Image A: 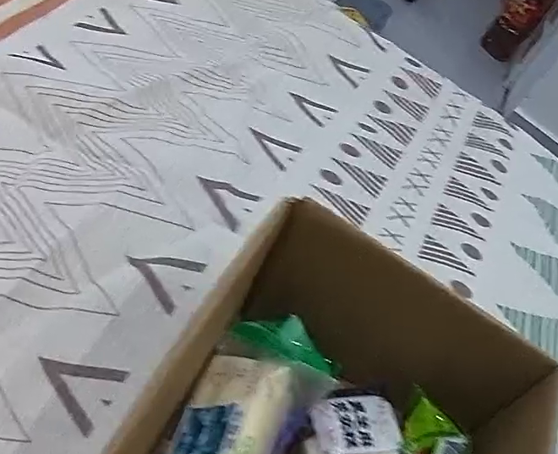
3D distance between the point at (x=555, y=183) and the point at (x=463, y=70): 125.3 cm
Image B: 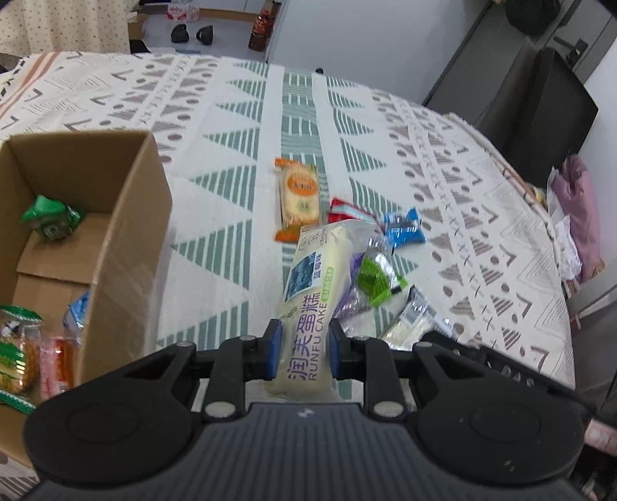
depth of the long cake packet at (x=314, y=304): 13.2 cm
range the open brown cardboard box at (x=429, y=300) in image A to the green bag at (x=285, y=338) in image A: 6.9 cm
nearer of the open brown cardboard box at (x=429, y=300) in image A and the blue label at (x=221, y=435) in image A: the blue label
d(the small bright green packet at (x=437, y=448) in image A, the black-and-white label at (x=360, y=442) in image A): 3.9 cm
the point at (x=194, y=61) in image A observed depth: 51.5 cm
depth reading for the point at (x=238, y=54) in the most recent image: 140.6 cm
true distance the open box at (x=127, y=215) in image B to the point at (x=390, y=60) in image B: 161.1 cm
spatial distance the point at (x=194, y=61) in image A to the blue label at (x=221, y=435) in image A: 35.7 cm
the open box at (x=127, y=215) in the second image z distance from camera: 13.3 cm
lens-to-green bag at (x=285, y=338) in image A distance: 29.3 cm
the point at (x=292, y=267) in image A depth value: 30.5 cm
